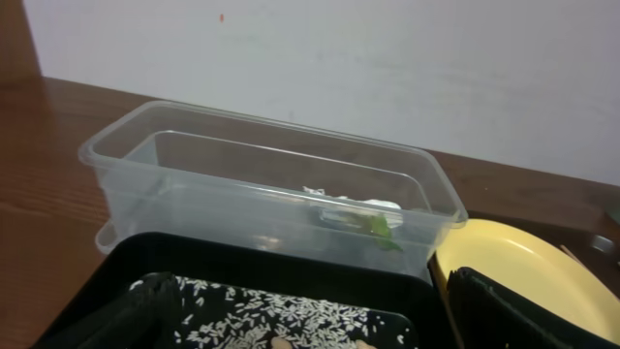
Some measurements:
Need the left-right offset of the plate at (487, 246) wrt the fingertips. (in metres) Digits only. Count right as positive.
0.213
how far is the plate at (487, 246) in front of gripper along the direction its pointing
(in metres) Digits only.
0.233
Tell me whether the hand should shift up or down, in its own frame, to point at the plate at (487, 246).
down
